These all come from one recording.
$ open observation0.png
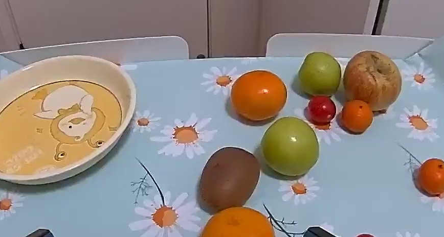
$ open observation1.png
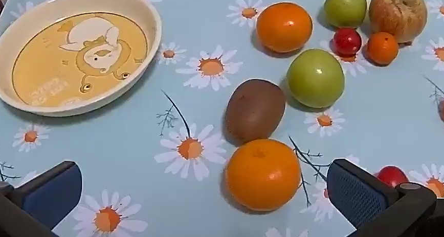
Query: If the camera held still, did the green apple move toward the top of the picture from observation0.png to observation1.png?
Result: yes
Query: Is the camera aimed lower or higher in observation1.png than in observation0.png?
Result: lower
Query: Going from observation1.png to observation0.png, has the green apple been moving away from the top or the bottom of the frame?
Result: the top
